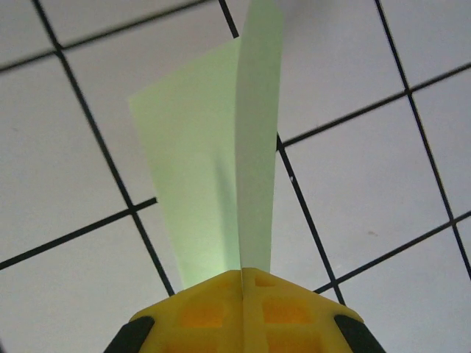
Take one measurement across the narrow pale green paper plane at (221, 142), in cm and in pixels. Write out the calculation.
True size ≈ 8.3 cm
Edges: (140, 138), (275, 146)
Size in the image = √((275 − 140)² + (146 − 138)²) = 135 px
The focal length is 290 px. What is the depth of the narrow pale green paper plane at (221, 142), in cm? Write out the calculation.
Distance from the camera = focal length × true size ÷ size in the image = 290 × 8.3 ÷ 135 = 17.8 cm
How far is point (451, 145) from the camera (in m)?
0.207
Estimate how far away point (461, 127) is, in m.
0.208
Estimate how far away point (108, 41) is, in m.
0.168
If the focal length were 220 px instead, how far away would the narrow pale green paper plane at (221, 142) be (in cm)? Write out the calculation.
Distance from the camera = focal length × true size ÷ size in the image = 220 × 8.3 ÷ 135 = 13.5 cm
